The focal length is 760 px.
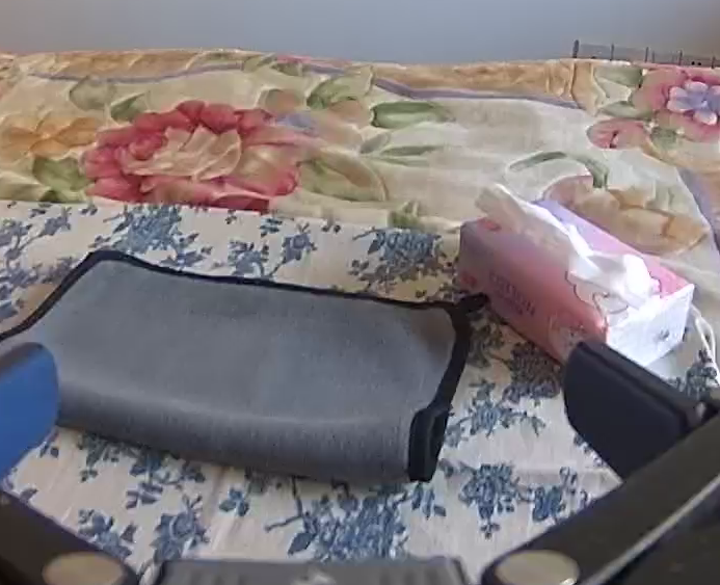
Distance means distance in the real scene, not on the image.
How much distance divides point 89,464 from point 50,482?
0.084 ft

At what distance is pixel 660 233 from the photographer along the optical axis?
0.679m

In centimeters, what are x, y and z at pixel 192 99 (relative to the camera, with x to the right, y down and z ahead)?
(-21.1, -24.2, 93.5)

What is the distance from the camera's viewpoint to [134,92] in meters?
0.954

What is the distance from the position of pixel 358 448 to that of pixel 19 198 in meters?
0.478

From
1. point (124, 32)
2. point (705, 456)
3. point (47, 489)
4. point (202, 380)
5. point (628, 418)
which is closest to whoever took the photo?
point (705, 456)

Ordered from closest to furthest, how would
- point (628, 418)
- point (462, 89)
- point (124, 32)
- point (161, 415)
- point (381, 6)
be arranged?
point (628, 418)
point (161, 415)
point (462, 89)
point (381, 6)
point (124, 32)

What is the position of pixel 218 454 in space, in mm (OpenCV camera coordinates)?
(-77, 92, 418)

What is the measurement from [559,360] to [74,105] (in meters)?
0.724

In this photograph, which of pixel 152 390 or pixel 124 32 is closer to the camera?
pixel 152 390

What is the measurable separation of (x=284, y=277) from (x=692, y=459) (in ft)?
1.729

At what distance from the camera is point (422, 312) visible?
53.3 cm

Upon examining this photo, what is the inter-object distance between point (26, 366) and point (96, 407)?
338 mm

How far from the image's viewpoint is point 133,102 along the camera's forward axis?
0.932 metres

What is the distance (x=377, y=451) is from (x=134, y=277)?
264 millimetres

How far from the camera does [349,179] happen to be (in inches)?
30.84

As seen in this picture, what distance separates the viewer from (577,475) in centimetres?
41.5

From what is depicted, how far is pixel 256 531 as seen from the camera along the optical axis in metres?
0.386

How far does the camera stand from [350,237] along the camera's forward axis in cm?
64.0

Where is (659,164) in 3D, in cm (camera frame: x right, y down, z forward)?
(33.3, -13.2, 80.1)

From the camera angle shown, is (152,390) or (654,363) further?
(654,363)

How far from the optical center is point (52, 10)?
5.882ft

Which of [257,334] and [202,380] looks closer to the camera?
[202,380]
